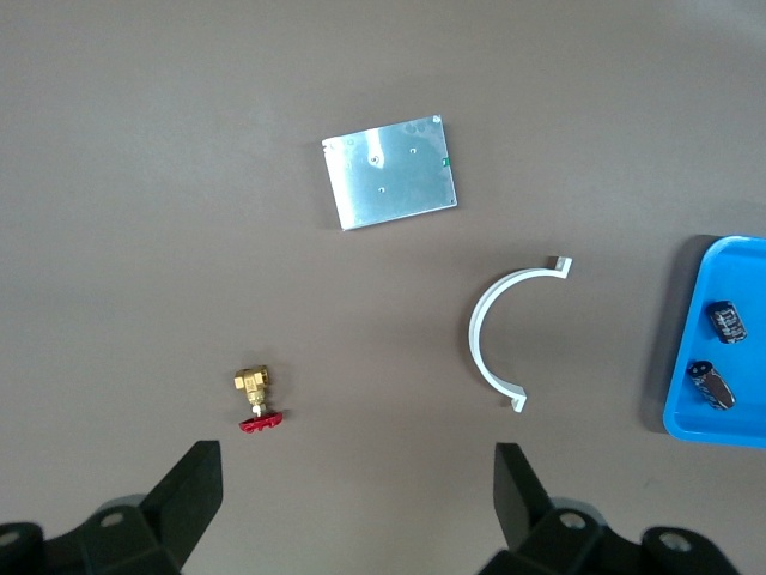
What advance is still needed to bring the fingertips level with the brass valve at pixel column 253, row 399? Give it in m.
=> 0.390
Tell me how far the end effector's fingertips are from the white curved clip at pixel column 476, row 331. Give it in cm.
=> 40.9
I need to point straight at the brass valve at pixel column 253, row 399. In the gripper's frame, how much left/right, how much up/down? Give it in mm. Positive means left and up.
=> 153, -102
